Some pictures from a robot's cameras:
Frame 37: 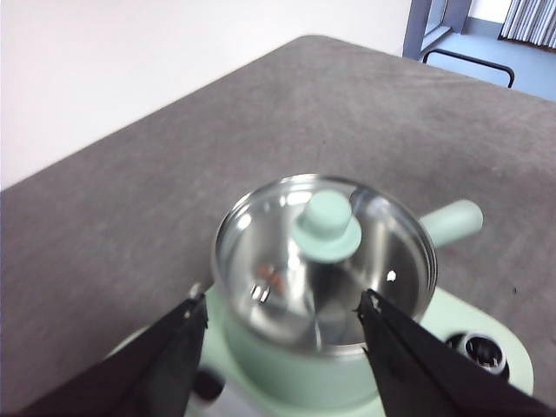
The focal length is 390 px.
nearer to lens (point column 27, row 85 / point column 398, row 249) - Point column 398, row 249
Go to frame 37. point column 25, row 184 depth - 56.3 cm
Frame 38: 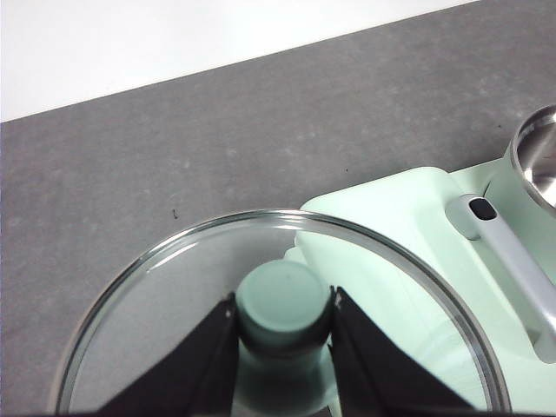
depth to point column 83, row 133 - 61.0 cm
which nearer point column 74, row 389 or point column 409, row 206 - Point column 74, row 389
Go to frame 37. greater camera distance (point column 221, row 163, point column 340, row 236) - Point column 221, row 163
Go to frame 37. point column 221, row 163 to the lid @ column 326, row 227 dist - 37.5 cm
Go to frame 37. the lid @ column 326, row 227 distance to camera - 25.8 cm
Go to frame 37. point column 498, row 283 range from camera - 44.6 cm
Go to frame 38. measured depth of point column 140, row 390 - 7.3 cm
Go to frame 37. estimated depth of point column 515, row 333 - 40.2 cm
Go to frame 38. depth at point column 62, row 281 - 46.5 cm
